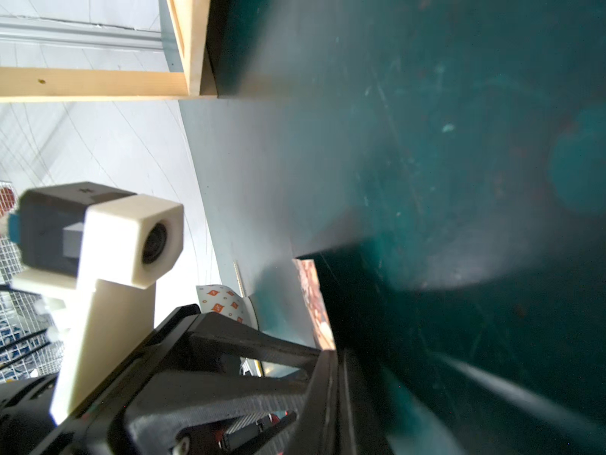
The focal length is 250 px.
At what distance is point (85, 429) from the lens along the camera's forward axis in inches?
4.04

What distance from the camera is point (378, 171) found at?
0.079 meters

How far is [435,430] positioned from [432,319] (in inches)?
1.47

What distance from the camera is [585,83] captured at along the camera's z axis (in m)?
0.034

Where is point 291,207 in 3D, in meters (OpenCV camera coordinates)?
(-0.006, -0.011, 0.147)

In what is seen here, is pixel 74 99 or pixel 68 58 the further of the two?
pixel 68 58

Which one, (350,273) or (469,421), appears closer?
(469,421)

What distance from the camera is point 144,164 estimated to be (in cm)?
66.9

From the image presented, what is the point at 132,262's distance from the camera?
10.4 centimetres

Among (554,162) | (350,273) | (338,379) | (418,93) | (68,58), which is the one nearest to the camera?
(554,162)

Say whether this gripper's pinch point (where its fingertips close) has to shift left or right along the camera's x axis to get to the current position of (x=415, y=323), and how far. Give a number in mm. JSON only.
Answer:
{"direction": "right", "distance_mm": 25}

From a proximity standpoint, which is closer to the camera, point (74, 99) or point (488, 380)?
point (488, 380)

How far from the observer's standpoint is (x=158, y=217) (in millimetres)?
112

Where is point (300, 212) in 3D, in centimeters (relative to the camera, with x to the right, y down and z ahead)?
(-0.1, -0.8, 13.8)

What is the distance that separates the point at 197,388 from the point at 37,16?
0.813 m

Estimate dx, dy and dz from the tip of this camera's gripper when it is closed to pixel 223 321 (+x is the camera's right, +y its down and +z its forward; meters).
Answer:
(-0.053, -0.002, 0.048)

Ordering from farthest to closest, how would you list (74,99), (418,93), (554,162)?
1. (74,99)
2. (418,93)
3. (554,162)

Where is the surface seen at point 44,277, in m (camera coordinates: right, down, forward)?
(-0.109, 0.020, 0.121)

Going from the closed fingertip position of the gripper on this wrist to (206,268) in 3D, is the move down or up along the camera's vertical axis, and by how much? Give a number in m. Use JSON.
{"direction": "down", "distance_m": 0.054}

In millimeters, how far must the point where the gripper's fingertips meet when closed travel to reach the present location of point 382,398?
28

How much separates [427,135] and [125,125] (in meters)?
0.769

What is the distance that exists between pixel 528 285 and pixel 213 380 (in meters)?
0.121

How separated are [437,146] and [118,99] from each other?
25.4cm

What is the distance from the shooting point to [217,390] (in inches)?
4.51

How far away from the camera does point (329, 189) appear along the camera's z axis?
10.7 centimetres

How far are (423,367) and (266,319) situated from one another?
211 millimetres

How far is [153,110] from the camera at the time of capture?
664mm
